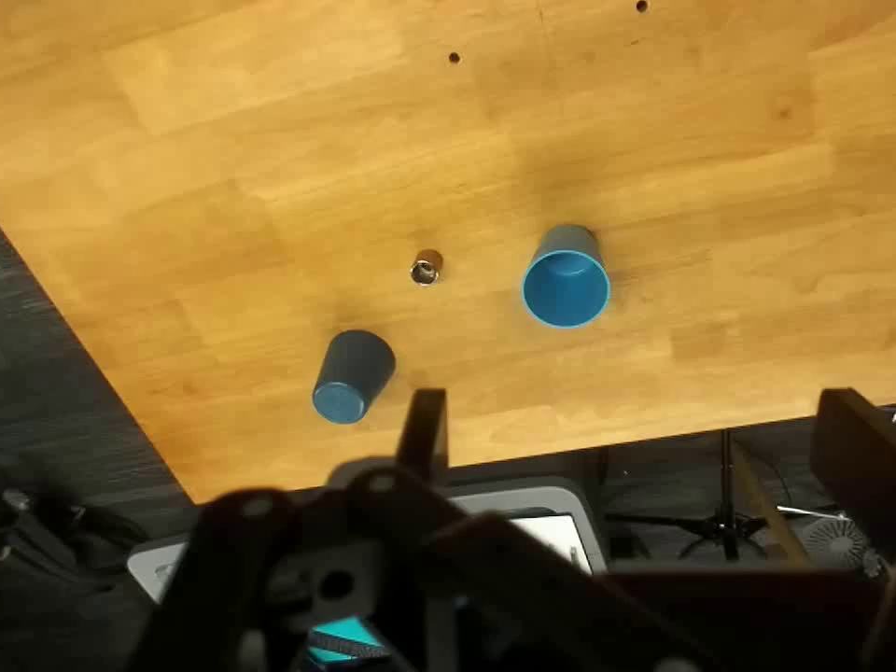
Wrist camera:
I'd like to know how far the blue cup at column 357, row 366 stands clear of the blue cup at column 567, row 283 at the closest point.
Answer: 7 inches
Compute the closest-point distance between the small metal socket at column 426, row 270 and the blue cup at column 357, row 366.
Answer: 5 inches
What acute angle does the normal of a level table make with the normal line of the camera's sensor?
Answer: 35°
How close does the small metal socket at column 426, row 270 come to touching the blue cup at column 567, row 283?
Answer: 3 inches
